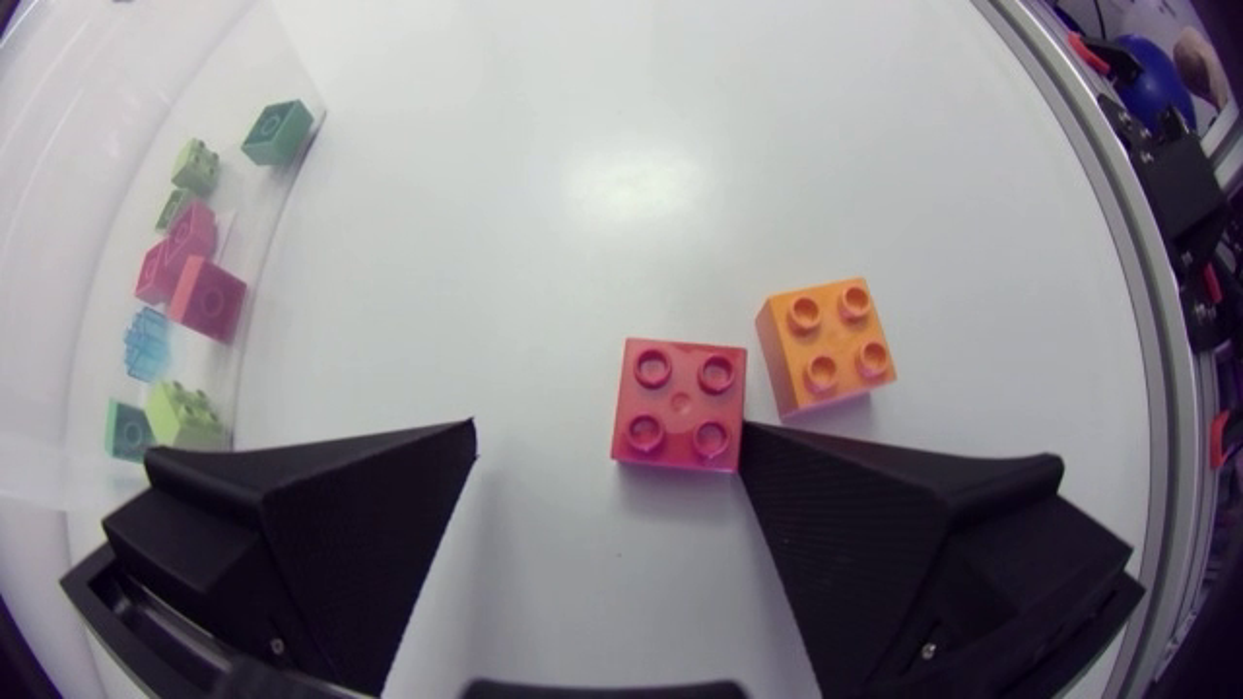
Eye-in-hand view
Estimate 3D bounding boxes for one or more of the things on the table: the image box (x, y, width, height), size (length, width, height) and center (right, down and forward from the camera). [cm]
- orange toy brick: [756, 278, 139, 139]; [3.4, 3.0, 2.3]; [5.6, 0.1, 11.5] cm

